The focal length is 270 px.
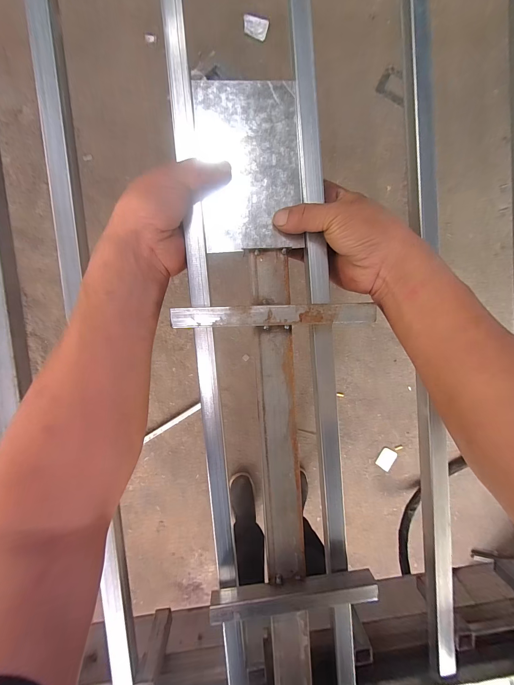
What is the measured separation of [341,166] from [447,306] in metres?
1.081

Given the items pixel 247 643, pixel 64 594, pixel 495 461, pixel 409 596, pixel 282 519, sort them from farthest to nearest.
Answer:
1. pixel 409 596
2. pixel 247 643
3. pixel 282 519
4. pixel 495 461
5. pixel 64 594

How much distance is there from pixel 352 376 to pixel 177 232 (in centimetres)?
99.6

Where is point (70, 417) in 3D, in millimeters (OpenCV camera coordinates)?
(-141, 57, 205)

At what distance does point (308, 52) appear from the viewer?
25.8cm

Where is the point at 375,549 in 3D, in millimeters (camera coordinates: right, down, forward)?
(502, 875, 1146)

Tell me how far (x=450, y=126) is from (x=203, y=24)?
3.286 feet

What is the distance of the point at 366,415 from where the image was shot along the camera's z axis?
1.122m

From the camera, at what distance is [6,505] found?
0.181 meters

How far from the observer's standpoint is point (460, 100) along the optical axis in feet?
3.252

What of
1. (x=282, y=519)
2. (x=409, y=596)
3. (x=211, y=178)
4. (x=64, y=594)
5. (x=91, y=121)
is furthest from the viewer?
(x=91, y=121)

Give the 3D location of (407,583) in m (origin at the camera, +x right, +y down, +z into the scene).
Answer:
(0.212, 0.340, 0.382)

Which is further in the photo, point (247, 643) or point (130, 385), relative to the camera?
point (247, 643)

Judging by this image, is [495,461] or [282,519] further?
[282,519]

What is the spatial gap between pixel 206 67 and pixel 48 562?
1277 mm

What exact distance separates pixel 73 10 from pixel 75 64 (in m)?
0.168

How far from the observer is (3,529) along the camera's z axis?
17.5cm

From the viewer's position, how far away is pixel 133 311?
0.775 ft

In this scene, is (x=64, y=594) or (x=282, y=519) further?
(x=282, y=519)

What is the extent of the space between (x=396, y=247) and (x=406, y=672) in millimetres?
496

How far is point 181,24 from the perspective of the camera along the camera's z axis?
0.824ft

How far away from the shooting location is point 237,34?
100.8 cm

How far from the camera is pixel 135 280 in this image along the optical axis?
236 millimetres
